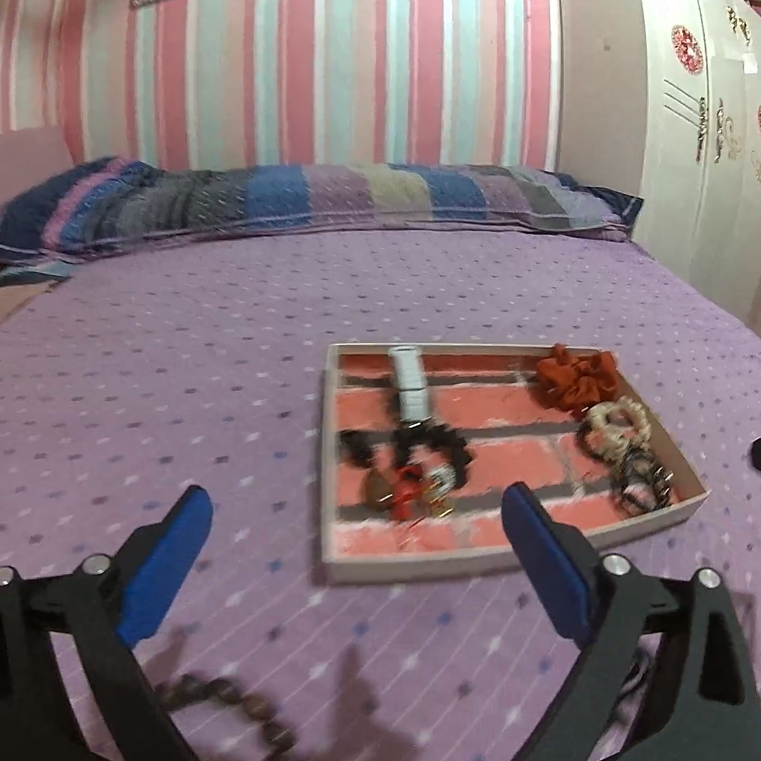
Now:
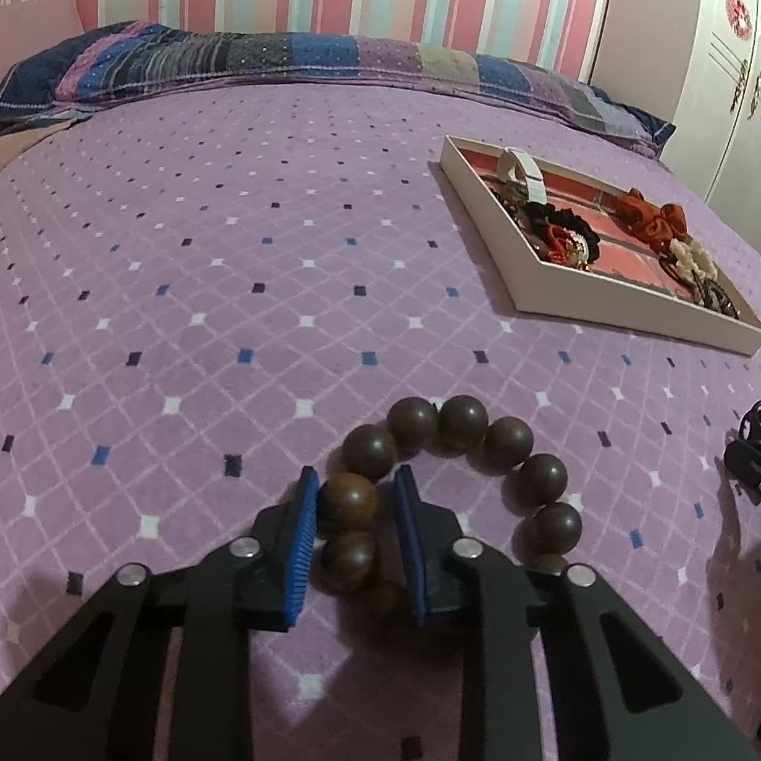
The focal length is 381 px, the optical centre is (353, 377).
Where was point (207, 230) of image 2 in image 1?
[114, 489]
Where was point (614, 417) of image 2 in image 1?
[394, 685]
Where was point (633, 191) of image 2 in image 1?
[556, 349]
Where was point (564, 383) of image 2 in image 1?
[348, 657]
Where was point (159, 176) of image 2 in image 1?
[97, 399]
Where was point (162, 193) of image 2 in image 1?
[95, 428]
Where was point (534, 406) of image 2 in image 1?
[308, 677]
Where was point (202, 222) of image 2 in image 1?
[113, 476]
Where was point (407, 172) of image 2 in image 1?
[294, 395]
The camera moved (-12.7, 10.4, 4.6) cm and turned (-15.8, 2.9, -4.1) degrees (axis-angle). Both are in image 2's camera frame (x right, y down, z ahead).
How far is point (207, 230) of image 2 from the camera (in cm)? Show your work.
Match in image 1: (114, 489)
Lens distortion: too large to triangulate
Depth: about 22.9 cm
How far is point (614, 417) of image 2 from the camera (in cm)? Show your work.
Match in image 1: (394, 685)
Lens distortion: too large to triangulate
Depth: about 15.8 cm
